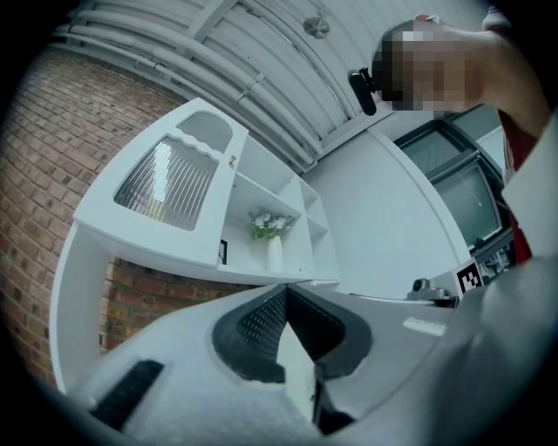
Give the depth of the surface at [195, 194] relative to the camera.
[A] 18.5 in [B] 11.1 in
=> B
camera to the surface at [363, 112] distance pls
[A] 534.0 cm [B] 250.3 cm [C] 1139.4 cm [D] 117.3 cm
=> D
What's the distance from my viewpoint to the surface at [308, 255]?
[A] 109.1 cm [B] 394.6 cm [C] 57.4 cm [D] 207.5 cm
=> C
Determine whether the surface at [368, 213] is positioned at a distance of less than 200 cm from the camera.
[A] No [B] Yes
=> B
